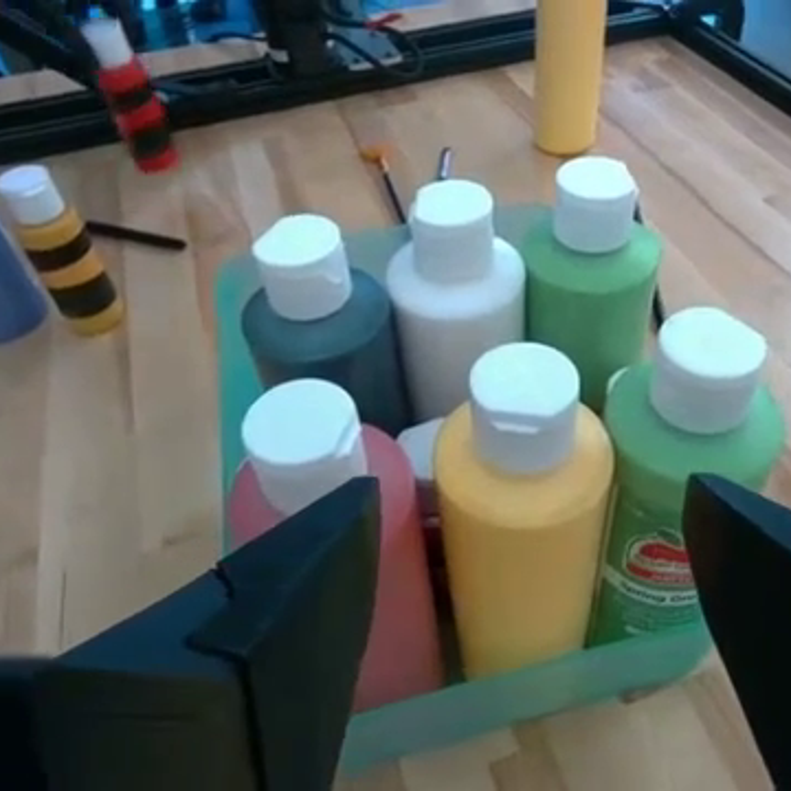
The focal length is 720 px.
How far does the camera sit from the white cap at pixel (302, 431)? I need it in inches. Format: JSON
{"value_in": 6.5}
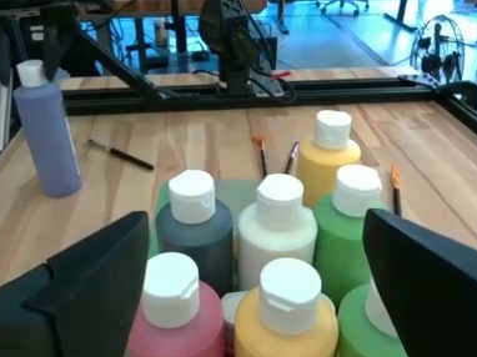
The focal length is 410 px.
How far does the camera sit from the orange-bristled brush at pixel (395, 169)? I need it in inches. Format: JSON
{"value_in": 21.3}
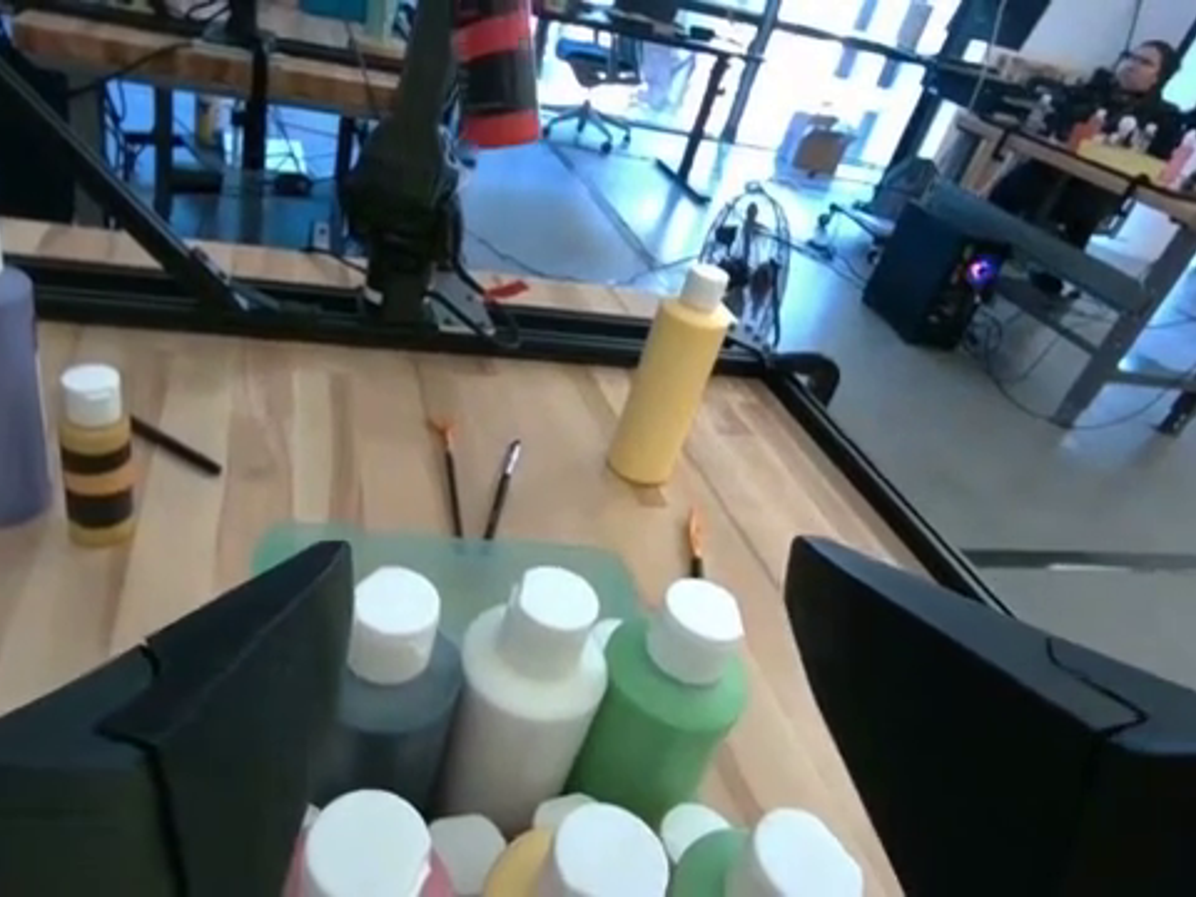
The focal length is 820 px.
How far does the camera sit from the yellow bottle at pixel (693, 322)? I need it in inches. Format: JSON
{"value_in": 21.2}
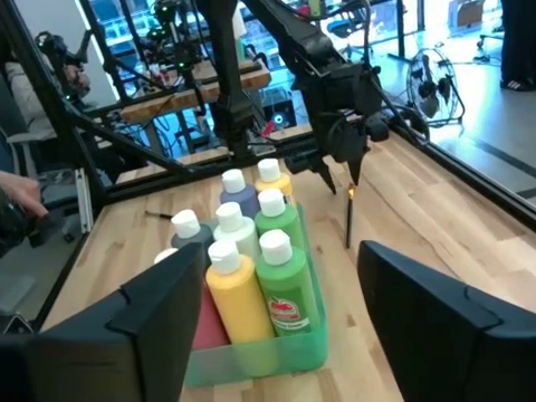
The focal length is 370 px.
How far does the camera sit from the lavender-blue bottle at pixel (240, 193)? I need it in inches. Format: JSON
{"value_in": 18.7}
